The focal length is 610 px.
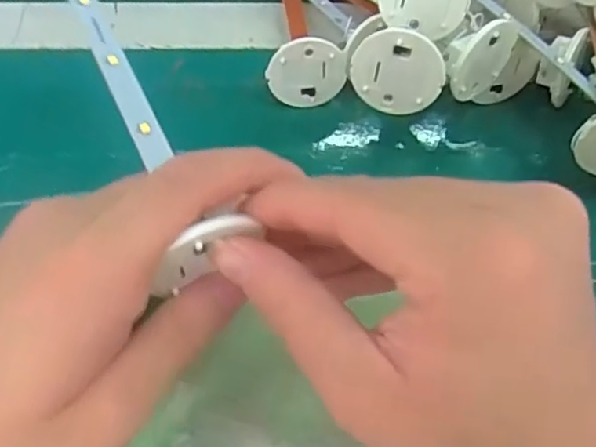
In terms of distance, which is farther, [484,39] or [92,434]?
[484,39]

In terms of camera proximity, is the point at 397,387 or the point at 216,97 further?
the point at 216,97

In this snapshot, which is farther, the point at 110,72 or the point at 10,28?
the point at 10,28

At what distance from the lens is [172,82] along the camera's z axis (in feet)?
1.051

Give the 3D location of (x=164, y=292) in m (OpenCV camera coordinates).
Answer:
(-0.041, 0.021, 0.186)

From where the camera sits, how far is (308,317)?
6.44 inches

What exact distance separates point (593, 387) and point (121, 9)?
1.033 feet

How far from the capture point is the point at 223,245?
17.2 centimetres

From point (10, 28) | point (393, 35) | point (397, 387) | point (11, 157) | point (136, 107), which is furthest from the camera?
point (10, 28)

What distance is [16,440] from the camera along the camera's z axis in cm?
15.2

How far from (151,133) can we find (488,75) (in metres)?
0.164

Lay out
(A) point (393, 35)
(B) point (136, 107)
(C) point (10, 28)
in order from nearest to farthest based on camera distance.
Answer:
1. (B) point (136, 107)
2. (A) point (393, 35)
3. (C) point (10, 28)

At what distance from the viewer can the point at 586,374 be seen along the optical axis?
0.161 meters

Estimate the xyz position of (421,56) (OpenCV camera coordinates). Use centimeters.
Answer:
(5.1, -6.8, 25.1)

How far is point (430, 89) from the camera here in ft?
0.853

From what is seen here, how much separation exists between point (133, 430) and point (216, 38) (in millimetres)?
239

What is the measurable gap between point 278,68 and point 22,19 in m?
0.165

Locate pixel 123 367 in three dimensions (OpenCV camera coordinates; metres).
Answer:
(-0.047, 0.039, 0.166)

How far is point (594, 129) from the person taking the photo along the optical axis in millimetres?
253

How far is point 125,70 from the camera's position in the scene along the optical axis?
0.218 metres

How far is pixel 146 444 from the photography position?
0.218 metres

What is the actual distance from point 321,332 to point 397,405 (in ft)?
0.087
